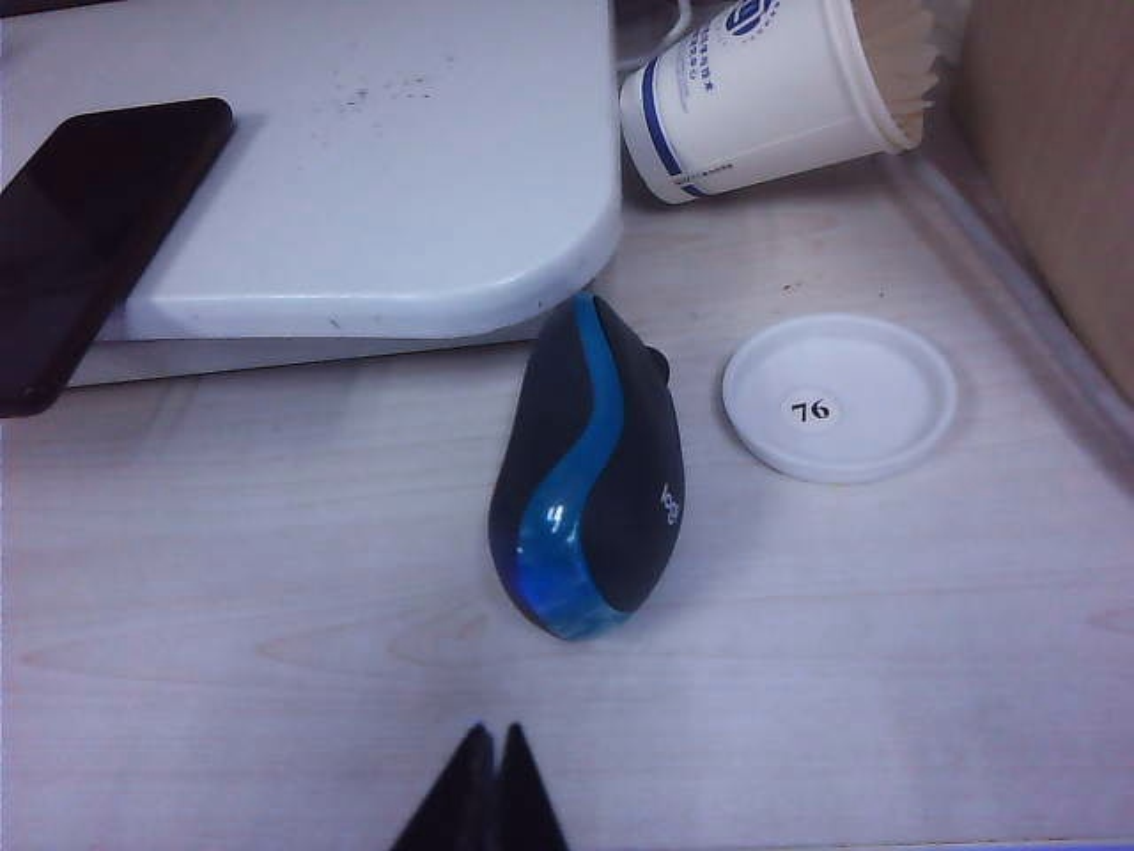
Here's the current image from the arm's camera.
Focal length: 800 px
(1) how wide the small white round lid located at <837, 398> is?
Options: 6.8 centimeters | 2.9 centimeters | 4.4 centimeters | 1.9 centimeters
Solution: 6.8 centimeters
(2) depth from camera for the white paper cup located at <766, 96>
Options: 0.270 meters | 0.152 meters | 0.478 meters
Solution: 0.270 meters
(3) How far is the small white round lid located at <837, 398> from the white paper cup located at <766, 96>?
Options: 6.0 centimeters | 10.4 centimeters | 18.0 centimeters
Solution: 10.4 centimeters
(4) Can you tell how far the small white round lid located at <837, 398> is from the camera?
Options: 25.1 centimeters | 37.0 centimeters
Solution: 25.1 centimeters
